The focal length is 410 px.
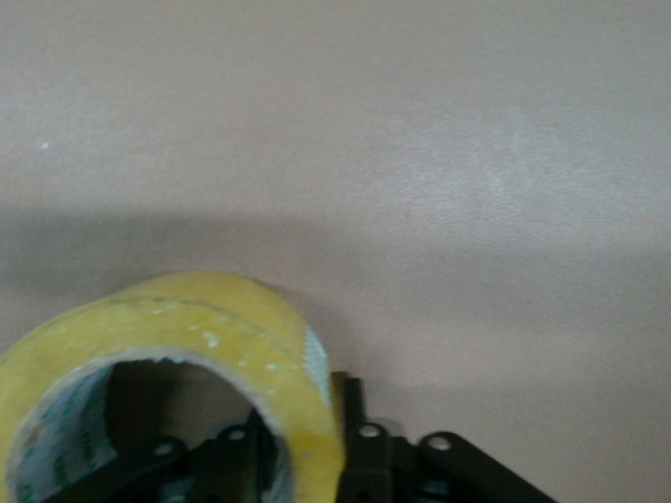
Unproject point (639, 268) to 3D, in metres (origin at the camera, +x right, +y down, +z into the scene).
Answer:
(0.118, 0.006, 0.158)

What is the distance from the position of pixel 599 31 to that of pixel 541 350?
0.122 metres

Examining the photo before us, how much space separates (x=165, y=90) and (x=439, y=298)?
12.3 cm

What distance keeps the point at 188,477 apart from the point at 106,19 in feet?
0.483

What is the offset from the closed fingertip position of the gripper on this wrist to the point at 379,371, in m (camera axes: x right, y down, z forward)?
(0.026, -0.015, -0.010)

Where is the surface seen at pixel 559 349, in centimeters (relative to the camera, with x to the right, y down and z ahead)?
(8.7, 3.8, 15.8)

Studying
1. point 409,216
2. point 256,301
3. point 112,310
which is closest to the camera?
point 112,310

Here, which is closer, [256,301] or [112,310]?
[112,310]

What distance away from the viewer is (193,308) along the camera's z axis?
0.107m

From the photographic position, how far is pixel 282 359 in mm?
110

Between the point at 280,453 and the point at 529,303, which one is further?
the point at 529,303

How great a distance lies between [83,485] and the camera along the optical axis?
95 mm

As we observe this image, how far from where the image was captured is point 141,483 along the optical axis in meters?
0.098

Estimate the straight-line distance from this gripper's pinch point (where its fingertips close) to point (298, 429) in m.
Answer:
0.053

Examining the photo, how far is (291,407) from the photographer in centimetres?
11.1

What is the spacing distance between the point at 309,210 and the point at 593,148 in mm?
110

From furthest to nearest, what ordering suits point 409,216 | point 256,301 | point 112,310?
point 409,216 → point 256,301 → point 112,310

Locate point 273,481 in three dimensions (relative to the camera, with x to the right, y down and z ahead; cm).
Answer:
(-2.0, 7.1, 12.4)

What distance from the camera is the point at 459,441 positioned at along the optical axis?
11.0 cm

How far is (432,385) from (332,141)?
0.323 ft

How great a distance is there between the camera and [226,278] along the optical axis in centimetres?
14.0

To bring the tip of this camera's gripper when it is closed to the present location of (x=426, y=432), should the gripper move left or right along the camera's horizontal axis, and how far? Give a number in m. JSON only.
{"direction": "right", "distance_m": 0.045}

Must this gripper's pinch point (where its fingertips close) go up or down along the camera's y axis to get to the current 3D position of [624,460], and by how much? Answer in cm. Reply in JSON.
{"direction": "down", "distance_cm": 2.5}

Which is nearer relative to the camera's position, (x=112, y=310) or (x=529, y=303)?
(x=112, y=310)

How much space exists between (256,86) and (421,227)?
78 millimetres

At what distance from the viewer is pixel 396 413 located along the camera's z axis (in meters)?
0.155

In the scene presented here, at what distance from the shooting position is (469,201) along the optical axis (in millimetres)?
150
